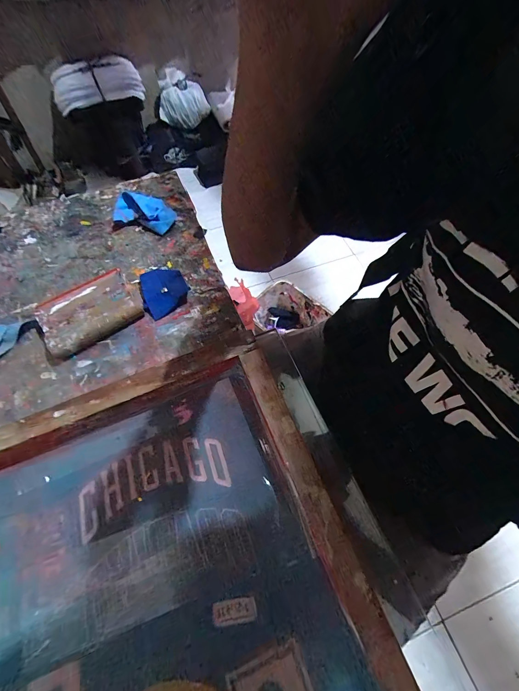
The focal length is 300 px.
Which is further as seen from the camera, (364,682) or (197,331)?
(197,331)

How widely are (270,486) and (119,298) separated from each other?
324mm

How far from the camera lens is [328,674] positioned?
0.839 ft

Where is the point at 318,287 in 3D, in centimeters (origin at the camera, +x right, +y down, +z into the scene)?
(16.8, -16.6, 85.4)

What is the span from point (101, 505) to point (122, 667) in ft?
0.44

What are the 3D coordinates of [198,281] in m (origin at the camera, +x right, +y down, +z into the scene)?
(-0.096, -0.101, 0.470)

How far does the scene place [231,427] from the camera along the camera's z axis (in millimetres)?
354

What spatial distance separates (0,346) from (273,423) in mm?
399

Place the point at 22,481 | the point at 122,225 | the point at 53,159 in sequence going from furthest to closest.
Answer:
the point at 53,159 → the point at 122,225 → the point at 22,481

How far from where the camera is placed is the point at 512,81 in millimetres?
223

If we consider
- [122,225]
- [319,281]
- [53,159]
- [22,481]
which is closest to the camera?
[22,481]

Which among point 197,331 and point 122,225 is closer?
point 197,331

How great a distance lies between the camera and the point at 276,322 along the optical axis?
103.4 centimetres

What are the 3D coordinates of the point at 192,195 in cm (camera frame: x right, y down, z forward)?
(-33.4, -75.2, 149.7)

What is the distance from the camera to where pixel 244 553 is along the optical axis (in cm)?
30.1

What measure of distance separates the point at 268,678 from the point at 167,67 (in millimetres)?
2013

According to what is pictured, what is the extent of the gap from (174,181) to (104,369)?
0.41m

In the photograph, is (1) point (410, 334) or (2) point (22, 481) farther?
(2) point (22, 481)

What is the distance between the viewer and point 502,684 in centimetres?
71.4

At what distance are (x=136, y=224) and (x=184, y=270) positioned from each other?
14.3 cm

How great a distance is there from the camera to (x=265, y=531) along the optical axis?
30.9 cm

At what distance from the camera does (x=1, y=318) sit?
448mm

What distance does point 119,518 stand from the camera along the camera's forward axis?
1.043 ft
